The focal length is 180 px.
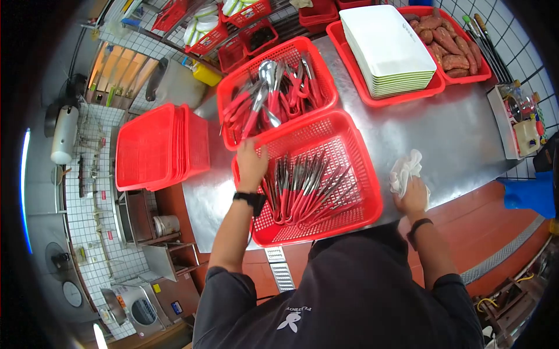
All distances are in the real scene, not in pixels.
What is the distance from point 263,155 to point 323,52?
533 millimetres

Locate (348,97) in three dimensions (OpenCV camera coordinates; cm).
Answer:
(19.5, -30.0, 58.0)

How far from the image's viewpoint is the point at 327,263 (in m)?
0.410

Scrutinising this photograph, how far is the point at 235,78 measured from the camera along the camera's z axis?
634mm

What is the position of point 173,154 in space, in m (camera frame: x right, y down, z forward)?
(-0.493, -0.104, 0.599)

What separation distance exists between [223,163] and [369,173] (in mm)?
632

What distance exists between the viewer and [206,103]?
844 mm

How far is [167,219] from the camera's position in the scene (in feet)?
6.841

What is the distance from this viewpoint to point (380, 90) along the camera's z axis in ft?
1.390

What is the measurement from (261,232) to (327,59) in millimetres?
731

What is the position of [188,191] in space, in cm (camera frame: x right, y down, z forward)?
(-60.5, 6.4, 89.1)

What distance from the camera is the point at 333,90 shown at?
485mm

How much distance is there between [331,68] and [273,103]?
0.916ft

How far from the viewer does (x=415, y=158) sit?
478 mm

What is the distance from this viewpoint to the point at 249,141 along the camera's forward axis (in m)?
0.491

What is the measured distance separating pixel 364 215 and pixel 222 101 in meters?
0.667

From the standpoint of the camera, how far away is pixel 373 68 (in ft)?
1.287

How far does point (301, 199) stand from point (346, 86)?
1.473ft
